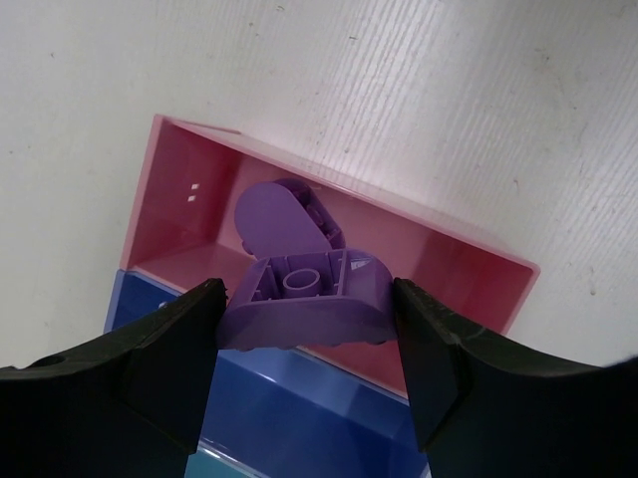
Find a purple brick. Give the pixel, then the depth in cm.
(300, 304), 11.6 centimetres
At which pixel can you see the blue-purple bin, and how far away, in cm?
(300, 399), 25.2 centimetres
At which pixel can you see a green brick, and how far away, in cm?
This image doesn't seem to have a green brick in it.
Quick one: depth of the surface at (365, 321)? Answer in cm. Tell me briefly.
11.8 centimetres or so.
